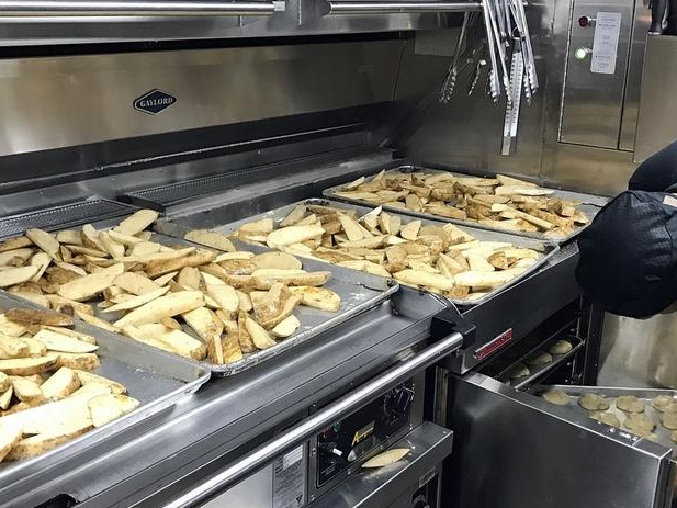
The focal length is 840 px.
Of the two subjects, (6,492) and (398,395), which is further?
(398,395)

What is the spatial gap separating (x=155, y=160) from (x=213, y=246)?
0.39m

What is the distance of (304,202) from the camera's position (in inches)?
86.6

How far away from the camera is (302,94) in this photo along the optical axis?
2.32m

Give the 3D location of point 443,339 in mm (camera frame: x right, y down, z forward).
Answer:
(192, 156, 1521)

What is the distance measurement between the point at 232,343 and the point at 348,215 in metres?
0.79

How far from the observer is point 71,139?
1807 millimetres

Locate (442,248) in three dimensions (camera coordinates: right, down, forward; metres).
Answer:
(0.24, -0.01, 1.94)

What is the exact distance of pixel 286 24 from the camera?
1807 millimetres

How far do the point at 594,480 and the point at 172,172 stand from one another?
4.05 feet

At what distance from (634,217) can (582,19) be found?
115 cm

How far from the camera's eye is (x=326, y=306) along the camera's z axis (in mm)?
1509

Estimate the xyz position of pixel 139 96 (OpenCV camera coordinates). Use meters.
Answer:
(-0.44, -0.35, 1.91)

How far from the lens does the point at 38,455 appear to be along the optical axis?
40.4 inches

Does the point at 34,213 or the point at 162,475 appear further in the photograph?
the point at 34,213

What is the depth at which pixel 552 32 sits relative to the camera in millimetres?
2465

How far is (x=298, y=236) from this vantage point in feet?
6.26

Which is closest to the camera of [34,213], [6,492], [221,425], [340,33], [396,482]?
[6,492]

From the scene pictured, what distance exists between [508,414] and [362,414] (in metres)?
0.32

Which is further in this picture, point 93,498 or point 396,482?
point 396,482

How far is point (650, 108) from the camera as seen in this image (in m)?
2.30

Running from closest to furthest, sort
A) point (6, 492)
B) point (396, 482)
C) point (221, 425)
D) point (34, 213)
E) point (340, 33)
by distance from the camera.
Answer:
point (6, 492) < point (221, 425) < point (396, 482) < point (34, 213) < point (340, 33)

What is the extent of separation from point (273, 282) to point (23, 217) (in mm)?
594
